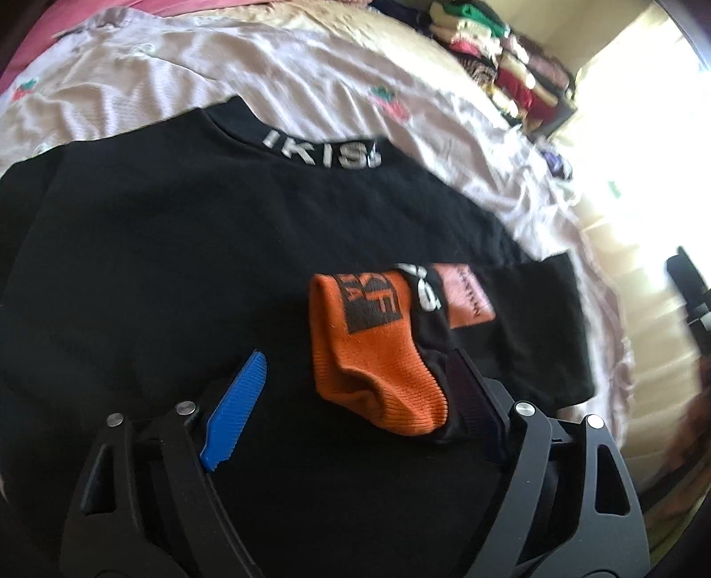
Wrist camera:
lens-to-lilac bedspread at (x=311, y=76) distance - 22.9 cm
the black shirt at (x=187, y=276) depth from viewpoint - 10.9 cm
camera-to-spot at (x=147, y=160) distance - 11.4 cm
range the pale orange label at (x=465, y=296) to the black shirt at (x=187, y=276) - 16.1 cm
additional distance the pale orange label at (x=465, y=296) beyond the orange cuff at (x=378, y=351) - 4.5 cm
the spot at (x=121, y=295) depth (from camera) - 9.0 cm
viewer distance to the spot at (x=270, y=294) - 12.4 cm
